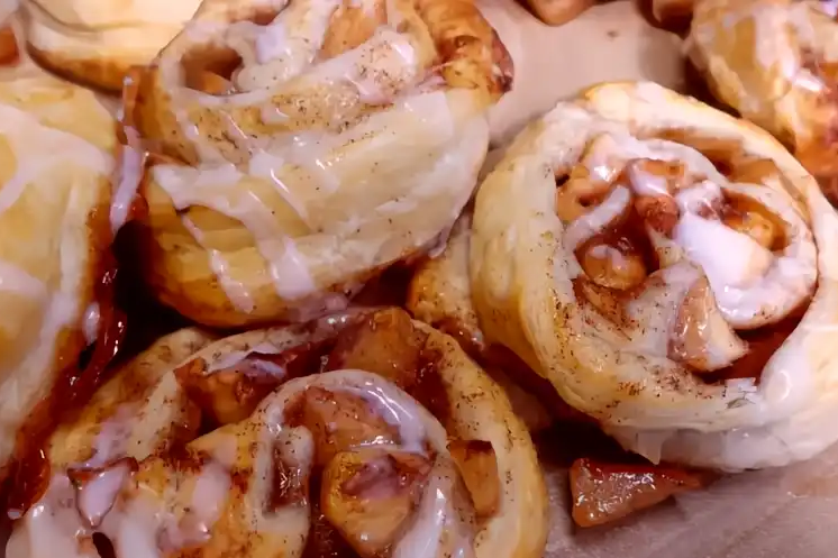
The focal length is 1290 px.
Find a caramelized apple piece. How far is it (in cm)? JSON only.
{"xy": [622, 488], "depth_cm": 21.5}
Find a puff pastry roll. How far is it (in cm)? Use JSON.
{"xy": [666, 282], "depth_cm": 20.3}
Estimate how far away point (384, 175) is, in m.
0.206
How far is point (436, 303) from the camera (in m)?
0.219
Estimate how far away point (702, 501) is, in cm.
22.0
